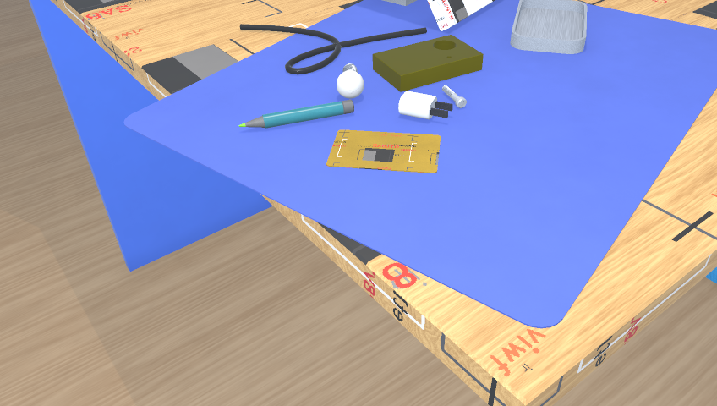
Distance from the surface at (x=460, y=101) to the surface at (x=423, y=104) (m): 0.04 m
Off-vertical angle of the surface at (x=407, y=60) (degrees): 90 degrees
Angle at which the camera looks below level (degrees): 38 degrees
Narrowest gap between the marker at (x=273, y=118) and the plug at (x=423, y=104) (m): 0.04 m
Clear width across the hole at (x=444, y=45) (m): 0.02 m
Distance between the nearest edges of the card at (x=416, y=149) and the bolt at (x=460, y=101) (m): 0.05 m
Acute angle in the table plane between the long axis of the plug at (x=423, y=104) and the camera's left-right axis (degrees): 25 degrees
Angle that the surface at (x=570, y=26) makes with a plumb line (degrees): 90 degrees
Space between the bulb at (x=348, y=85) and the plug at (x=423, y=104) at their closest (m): 0.04 m
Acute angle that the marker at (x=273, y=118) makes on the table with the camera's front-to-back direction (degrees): 75 degrees
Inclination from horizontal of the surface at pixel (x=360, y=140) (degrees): 0 degrees
